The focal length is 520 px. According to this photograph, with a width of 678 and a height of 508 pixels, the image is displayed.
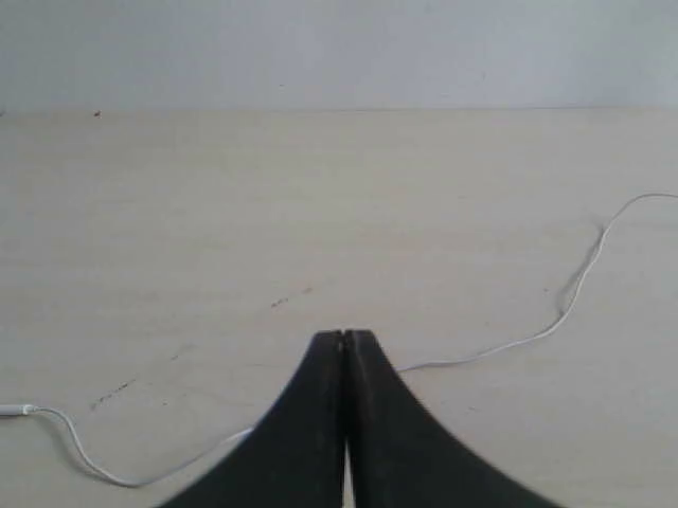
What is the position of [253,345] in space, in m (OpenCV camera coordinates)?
(-0.056, 0.077, 0.350)

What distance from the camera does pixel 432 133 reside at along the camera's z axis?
2.040 feet

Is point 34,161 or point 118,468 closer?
point 118,468

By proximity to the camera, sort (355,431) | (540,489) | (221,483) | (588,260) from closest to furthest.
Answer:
(221,483) < (355,431) < (540,489) < (588,260)

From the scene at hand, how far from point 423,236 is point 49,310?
295 millimetres

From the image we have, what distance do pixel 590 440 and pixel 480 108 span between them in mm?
482

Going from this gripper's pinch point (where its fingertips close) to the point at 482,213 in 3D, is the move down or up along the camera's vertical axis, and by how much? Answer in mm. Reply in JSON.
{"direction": "up", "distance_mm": 48}

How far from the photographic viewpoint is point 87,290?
1.291 feet

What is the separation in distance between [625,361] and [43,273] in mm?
423

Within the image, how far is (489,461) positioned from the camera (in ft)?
0.932

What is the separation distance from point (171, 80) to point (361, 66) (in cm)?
23.6

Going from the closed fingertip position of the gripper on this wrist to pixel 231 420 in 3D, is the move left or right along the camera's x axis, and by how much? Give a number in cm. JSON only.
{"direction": "left", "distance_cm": 6.3}

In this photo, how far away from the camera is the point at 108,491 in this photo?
0.270 metres

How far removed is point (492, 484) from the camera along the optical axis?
2.42 inches

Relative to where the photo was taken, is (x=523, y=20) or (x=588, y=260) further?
(x=523, y=20)

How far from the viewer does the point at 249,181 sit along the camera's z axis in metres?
0.527

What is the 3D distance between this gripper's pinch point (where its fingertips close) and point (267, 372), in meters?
0.225

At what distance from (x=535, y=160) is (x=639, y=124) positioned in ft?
0.594

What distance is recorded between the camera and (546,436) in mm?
297

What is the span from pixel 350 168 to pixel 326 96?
0.527 feet

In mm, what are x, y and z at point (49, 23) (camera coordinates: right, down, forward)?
(-327, -235, 599)

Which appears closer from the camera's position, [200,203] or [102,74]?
[200,203]

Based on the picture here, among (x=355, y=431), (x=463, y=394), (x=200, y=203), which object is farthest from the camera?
(x=200, y=203)

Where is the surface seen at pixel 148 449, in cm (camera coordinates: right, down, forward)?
(-10.3, 12.0, 28.9)

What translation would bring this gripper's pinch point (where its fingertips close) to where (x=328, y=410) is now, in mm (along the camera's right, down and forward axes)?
(-3, -3, -37)

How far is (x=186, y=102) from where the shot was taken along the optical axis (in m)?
0.664

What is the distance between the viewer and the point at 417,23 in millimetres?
617
